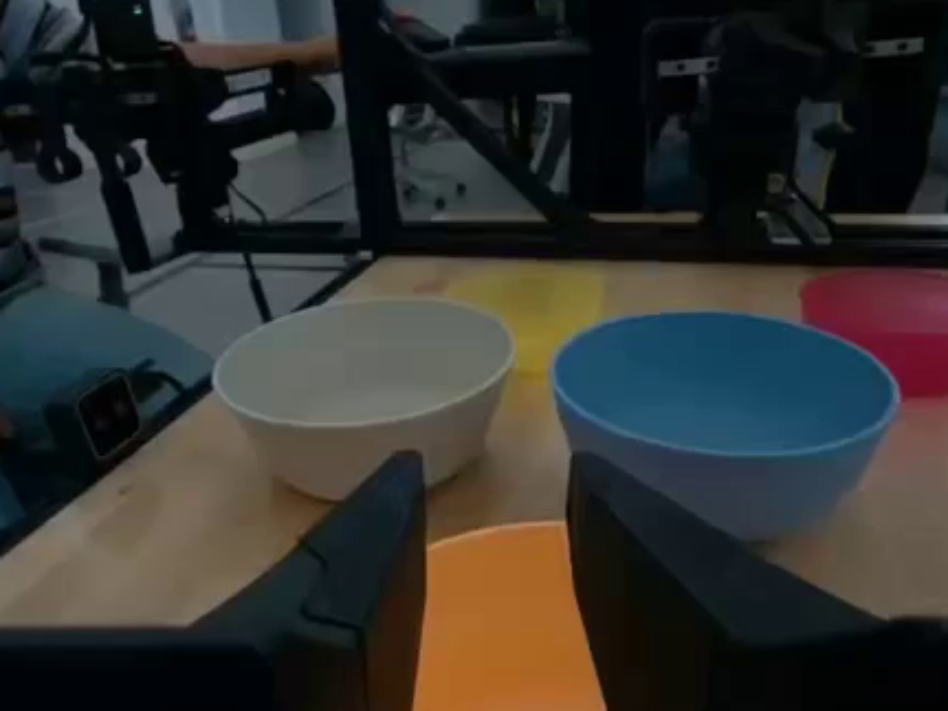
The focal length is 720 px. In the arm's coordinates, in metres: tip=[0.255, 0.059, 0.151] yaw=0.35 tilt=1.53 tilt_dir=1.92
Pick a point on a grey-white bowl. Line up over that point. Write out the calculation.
Grey-white bowl: at (366, 381)
Where the gripper would land: below the image
Gap right in the image ≈ -0.056 m
Gap up in the image ≈ 0.351 m
Image right, in the arm's axes = (cos(yaw), sin(yaw)) = (cos(0.35), sin(0.35)) = (0.939, 0.343)
Image up, in the arm's axes = (-sin(yaw), cos(yaw)) = (-0.343, 0.939)
Move = gap right × image right + gap up × image up = -0.056 × (0.939, 0.343) + 0.351 × (-0.343, 0.939) = (-0.173, 0.310) m
Target = tip + move = (0.255, 0.059) + (-0.173, 0.310) = (0.082, 0.369) m
Length of the move = √((-0.173)² + 0.310²) = 0.355 m
Lined up to begin with (within 0.02 m)? 0.355 ≥ 0.02, so no
